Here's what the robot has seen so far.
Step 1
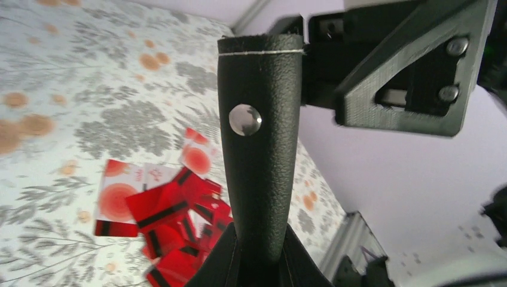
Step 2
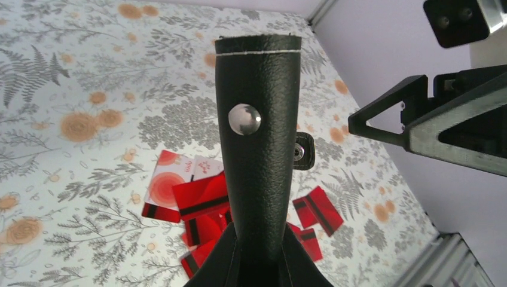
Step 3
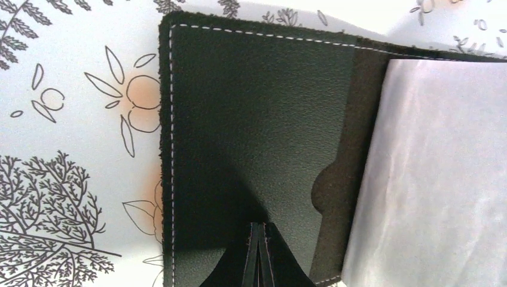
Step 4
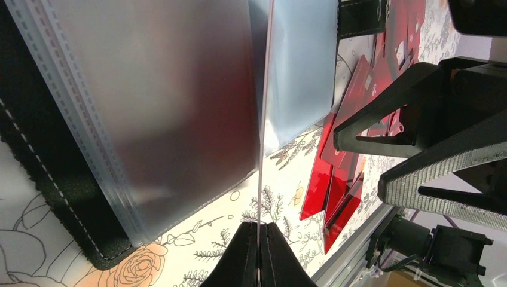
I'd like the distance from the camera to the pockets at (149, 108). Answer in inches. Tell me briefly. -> That's 3 in.
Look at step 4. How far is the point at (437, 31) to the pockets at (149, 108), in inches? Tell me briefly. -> Looks like 18 in.
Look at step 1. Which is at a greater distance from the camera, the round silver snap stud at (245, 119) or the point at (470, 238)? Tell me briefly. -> The point at (470, 238), it's more distant.
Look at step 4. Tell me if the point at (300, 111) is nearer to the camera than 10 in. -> yes
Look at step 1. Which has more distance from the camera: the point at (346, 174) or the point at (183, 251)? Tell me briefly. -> The point at (346, 174).
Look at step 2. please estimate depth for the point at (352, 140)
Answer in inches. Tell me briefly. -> About 25 in from the camera.
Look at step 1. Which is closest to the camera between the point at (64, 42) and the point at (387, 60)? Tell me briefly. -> It looks like the point at (387, 60) is nearer.
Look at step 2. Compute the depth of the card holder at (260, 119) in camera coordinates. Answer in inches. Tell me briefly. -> I'd estimate 2 in.
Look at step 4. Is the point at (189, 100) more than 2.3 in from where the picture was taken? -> yes
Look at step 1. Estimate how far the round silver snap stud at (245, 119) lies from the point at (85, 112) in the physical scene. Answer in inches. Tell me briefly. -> About 16 in apart.
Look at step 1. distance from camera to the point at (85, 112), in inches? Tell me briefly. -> Its depth is about 15 in.
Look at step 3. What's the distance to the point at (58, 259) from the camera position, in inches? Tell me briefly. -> Close to 3 in.
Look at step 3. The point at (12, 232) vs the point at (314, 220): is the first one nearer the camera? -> yes
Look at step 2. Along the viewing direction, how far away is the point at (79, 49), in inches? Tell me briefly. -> I'd say 16 in.
